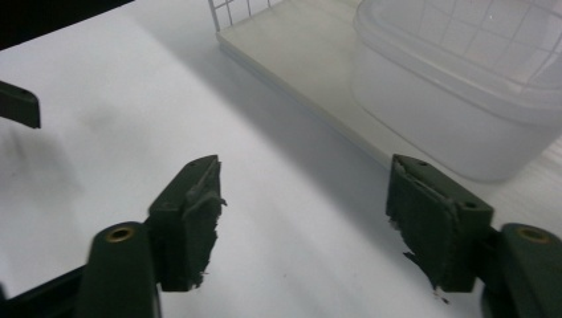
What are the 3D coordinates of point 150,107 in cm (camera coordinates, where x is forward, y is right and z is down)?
(24.9, -11.2, -4.5)

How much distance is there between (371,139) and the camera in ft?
0.628

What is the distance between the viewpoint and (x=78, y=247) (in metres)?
0.181

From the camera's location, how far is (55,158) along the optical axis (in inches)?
8.80

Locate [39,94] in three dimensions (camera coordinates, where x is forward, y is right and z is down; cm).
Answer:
(26.8, -22.6, -6.1)

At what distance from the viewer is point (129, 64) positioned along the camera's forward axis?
0.288 meters

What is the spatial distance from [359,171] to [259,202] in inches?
2.79

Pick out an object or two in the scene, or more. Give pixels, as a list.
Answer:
- container (457, 100)

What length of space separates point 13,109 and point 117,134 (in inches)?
2.52

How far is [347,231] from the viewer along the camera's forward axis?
0.172 metres

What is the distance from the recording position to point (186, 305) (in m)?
0.157

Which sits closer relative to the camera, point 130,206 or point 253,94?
point 130,206

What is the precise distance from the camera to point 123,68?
0.285 m

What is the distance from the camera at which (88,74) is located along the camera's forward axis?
0.923 ft

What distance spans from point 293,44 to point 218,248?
0.617 ft

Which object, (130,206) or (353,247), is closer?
(353,247)

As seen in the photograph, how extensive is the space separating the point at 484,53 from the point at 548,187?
5.34 inches

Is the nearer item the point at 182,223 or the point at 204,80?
the point at 182,223
